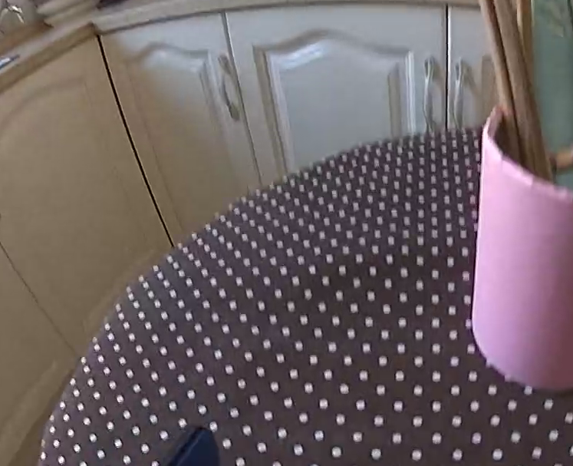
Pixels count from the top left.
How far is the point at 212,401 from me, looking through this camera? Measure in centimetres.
I'd estimate 22.3 centimetres.
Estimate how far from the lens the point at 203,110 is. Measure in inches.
It's 39.3 inches away.
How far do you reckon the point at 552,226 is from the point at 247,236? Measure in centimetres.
Best guess: 21.4 centimetres.
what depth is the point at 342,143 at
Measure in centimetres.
Its depth is about 86.1 centimetres.
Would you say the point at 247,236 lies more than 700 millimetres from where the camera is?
no
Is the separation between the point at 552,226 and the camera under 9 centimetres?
no
